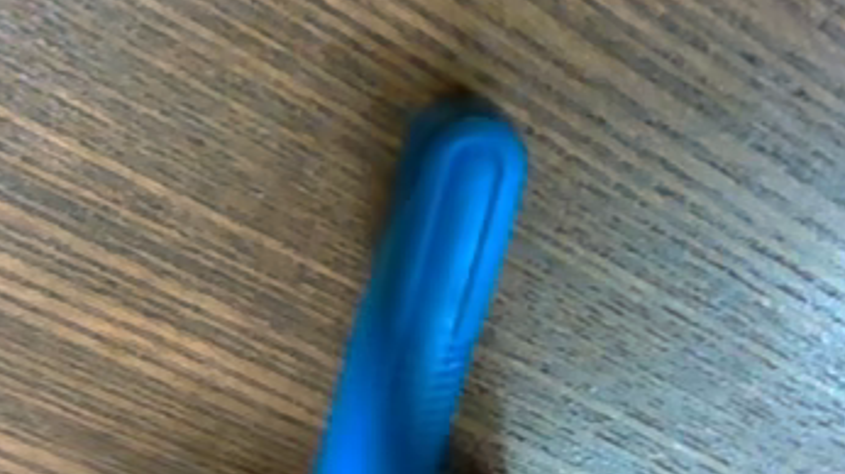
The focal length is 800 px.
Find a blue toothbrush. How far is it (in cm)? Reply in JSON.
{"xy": [465, 162], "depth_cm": 6.8}
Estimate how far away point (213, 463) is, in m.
0.092
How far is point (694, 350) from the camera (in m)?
0.087
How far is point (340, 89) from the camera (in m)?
0.074
